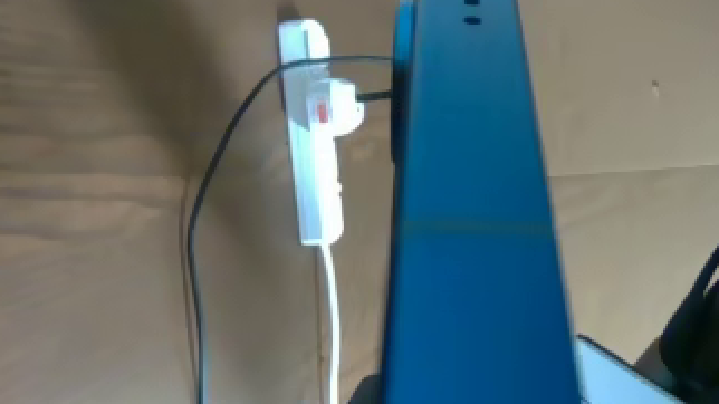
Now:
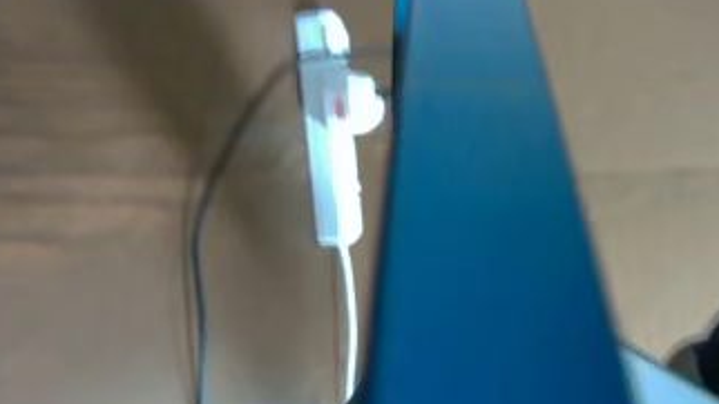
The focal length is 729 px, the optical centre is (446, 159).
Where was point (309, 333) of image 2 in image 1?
[293, 331]
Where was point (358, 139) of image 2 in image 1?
[338, 141]
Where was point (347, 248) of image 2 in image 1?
[328, 248]
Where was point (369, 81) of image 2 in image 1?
[351, 88]
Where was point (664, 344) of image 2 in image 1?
[630, 346]
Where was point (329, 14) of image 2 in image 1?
[310, 22]
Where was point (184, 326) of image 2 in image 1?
[175, 321]
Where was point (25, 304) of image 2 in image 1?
[28, 295]
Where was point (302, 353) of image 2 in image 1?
[287, 351]
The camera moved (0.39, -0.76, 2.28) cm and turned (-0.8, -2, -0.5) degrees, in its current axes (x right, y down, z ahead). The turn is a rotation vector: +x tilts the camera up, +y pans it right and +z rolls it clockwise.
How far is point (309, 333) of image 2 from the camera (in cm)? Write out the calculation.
In image 1: (293, 331)
Lens distortion: small
Corrected for the turn = (293, 331) rotated by (0.8, 2, 0.5) degrees = (318, 318)
Disparity in y = 318 - 333 = -15 px
Pixels from centre = 318 - 159 = 159 px
Depth = (focal length * move down - pixels from centre * move ahead) / disparity = (729 * (-0.76) - 159 * 2.28) / (-15) = (-554.04 - 362.52) / (-15) = -916.56 / (-15) = 61.1 cm
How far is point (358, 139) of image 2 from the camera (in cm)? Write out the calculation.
In image 1: (338, 141)
Lens distortion: small
Corrected for the turn = (338, 141) rotated by (0.8, 2, 0.5) degrees = (364, 130)
Disparity in y = 130 - 139 = -9 px, too small to triangulate
Estimated depth ≈ 76.0 cm
